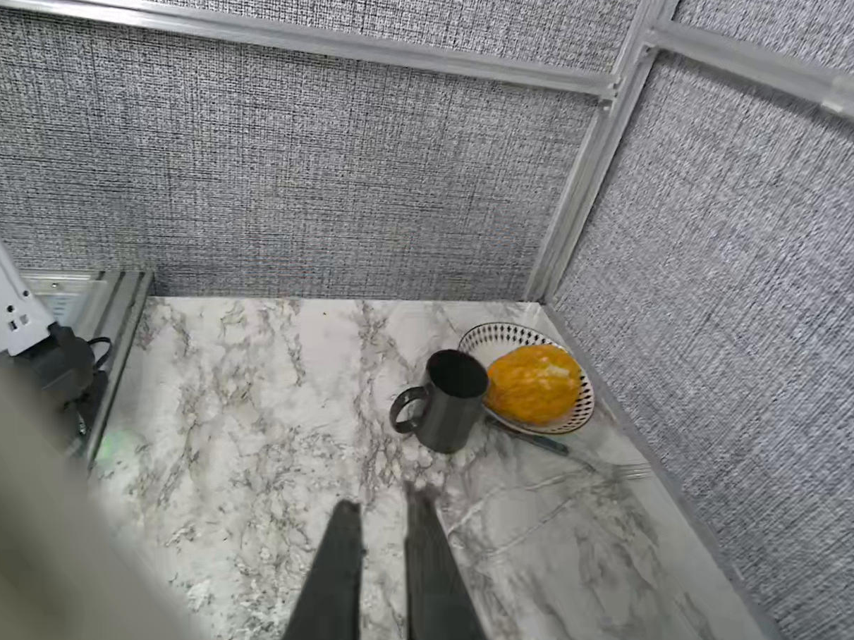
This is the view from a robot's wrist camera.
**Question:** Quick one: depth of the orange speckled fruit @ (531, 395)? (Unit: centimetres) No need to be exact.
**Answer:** 64

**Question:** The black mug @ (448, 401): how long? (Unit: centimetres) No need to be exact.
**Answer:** 12

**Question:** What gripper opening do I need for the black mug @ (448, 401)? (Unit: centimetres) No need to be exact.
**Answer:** 9

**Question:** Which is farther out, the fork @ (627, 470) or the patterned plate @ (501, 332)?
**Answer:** patterned plate

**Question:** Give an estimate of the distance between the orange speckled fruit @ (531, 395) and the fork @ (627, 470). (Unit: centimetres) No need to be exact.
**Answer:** 16

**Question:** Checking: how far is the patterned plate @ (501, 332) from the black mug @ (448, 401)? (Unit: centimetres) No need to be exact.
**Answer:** 25

